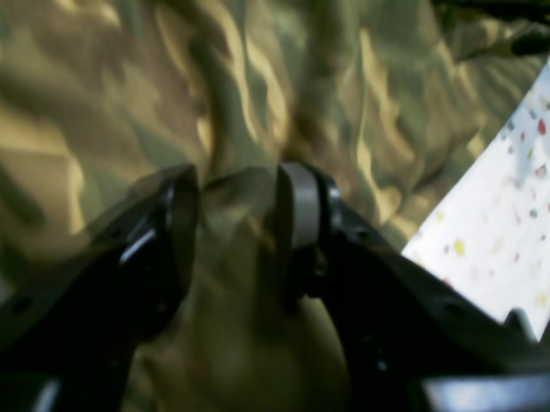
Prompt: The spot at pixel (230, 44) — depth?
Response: 0.113 meters

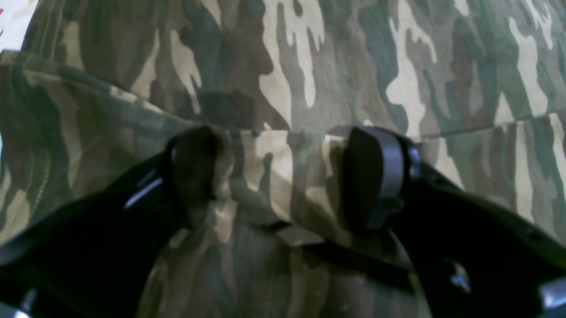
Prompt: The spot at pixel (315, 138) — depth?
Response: 0.109 meters

